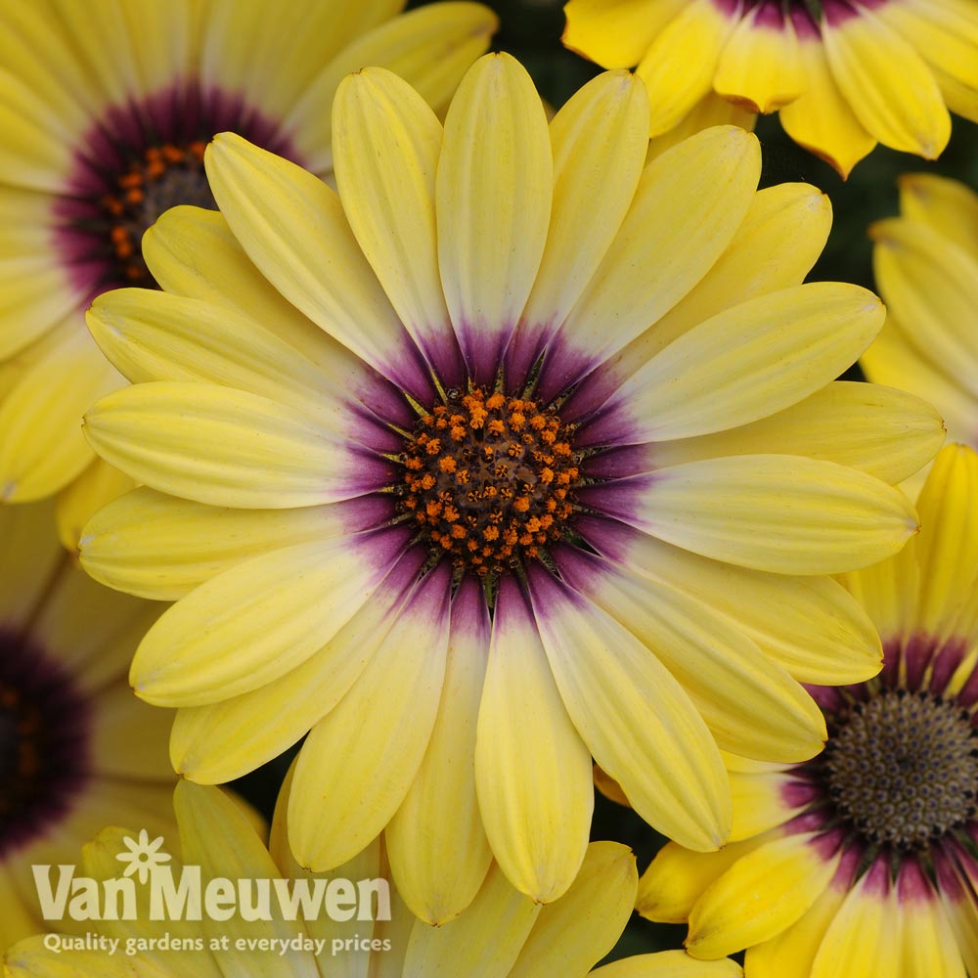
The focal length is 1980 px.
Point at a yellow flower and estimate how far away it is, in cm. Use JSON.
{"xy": [499, 477], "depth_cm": 14.8}
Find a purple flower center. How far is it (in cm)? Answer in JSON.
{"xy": [145, 177], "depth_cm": 17.1}
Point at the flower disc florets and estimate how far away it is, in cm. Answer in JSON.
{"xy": [490, 480], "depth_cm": 14.8}
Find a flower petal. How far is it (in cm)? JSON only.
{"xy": [446, 783], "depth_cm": 14.0}
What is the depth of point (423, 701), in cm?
14.2
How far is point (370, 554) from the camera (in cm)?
14.5
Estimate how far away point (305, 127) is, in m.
0.166
